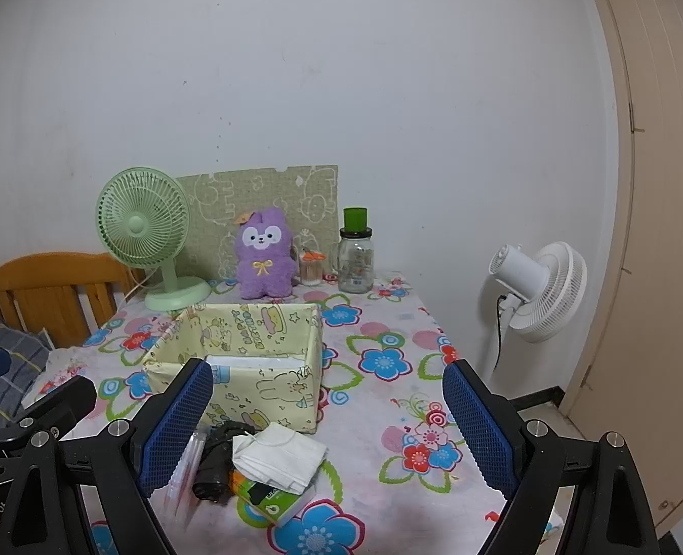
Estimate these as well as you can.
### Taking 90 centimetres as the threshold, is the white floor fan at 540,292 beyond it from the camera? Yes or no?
No.

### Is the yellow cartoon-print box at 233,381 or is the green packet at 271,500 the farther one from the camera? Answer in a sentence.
The yellow cartoon-print box is further away.

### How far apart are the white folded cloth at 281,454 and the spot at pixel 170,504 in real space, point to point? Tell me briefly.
Estimated: 13.3 centimetres.

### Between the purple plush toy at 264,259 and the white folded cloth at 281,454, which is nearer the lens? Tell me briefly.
Looks like the white folded cloth.

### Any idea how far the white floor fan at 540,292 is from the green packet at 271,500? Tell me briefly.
Somewhere around 75.6 centimetres.

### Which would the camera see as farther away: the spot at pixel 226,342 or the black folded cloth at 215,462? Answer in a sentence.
I'd go with the spot at pixel 226,342.

